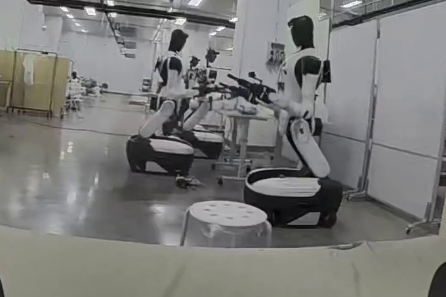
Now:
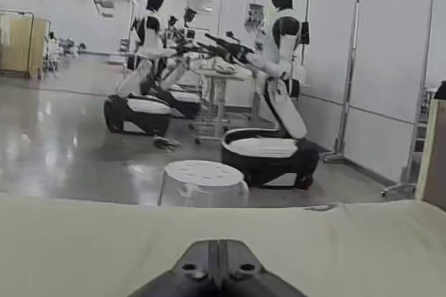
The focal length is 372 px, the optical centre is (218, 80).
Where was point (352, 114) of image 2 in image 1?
[375, 151]
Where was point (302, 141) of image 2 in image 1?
[325, 179]
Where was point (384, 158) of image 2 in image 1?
[408, 195]
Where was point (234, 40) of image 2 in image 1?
[256, 81]
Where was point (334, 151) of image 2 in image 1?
[358, 189]
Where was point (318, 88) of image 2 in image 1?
[341, 126]
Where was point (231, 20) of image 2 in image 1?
[252, 60]
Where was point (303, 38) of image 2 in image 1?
[324, 76]
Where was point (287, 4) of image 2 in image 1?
[308, 42]
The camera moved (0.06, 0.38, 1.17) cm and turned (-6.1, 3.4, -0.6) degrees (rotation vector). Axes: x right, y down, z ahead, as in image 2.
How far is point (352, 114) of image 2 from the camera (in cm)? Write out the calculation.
Match in image 1: (375, 151)
Lens distortion: too large to triangulate
Depth ≈ 336.9 cm
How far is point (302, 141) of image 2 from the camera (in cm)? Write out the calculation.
Match in image 1: (325, 179)
Lens distortion: too large to triangulate
Depth ≈ 266.8 cm
